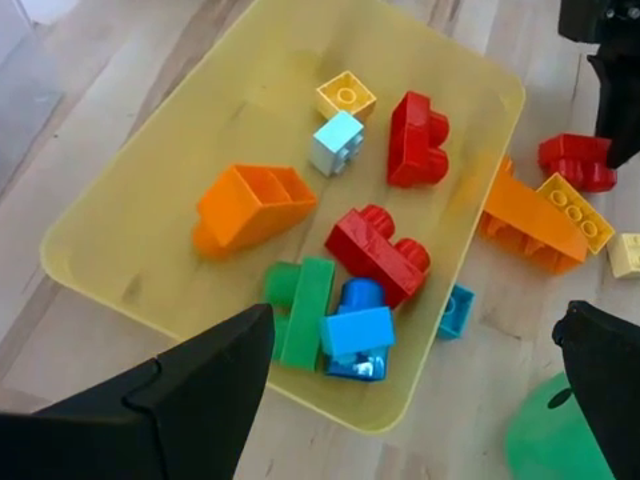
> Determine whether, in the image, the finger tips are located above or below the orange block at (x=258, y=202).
In the image, the finger tips are below the orange block at (x=258, y=202).
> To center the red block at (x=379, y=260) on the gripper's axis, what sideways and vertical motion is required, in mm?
To center the red block at (x=379, y=260) on the tool axis, the gripper moves 8 mm to the left and 43 mm down.
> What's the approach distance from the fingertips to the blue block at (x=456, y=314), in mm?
Estimated 152 mm.
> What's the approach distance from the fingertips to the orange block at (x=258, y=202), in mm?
Estimated 128 mm.
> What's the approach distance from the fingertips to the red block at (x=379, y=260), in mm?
Estimated 147 mm.
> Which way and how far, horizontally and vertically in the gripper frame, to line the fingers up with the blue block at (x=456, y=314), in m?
You'd move 0.042 m to the right and 0.083 m down.
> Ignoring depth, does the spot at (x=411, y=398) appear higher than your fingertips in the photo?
No.
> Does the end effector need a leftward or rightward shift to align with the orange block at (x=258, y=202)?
Left, as far as I can tell.
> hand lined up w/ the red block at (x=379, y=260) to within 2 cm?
No.
